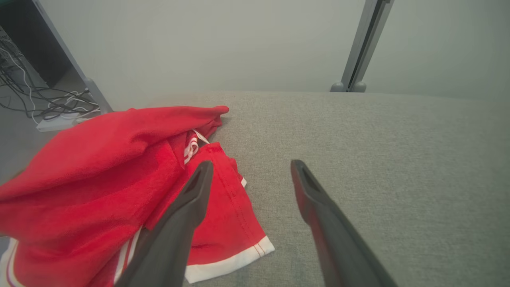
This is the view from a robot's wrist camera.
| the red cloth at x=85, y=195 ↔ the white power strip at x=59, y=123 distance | 118cm. |
